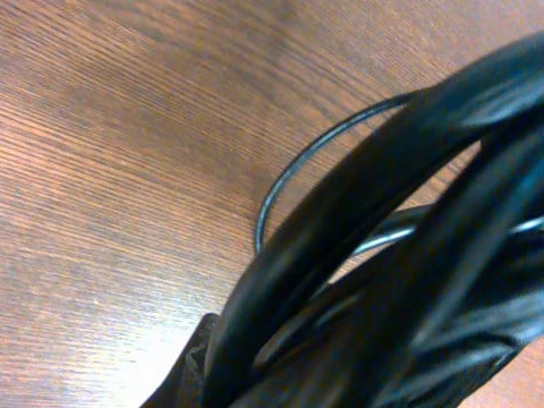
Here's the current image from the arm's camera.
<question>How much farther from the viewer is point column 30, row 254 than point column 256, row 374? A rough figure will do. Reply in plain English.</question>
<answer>Taking point column 256, row 374 as the reference, point column 30, row 254 is farther away by 0.09 metres.</answer>
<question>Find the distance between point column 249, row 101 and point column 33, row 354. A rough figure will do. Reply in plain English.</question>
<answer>The Euclidean distance from point column 249, row 101 to point column 33, row 354 measures 0.16 metres.</answer>
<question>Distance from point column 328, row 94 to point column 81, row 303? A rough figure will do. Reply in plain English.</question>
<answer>Between point column 81, row 303 and point column 328, row 94, the distance is 0.17 metres.</answer>
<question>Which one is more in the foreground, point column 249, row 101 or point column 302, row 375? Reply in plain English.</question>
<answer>Of point column 249, row 101 and point column 302, row 375, nearest the camera position is point column 302, row 375.</answer>
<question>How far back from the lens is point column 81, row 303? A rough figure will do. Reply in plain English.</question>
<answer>Along the camera's viewing axis, point column 81, row 303 is 0.17 metres out.</answer>
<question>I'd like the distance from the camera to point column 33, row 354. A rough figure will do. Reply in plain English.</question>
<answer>From the viewpoint of this photo, point column 33, row 354 is 0.17 metres away.</answer>
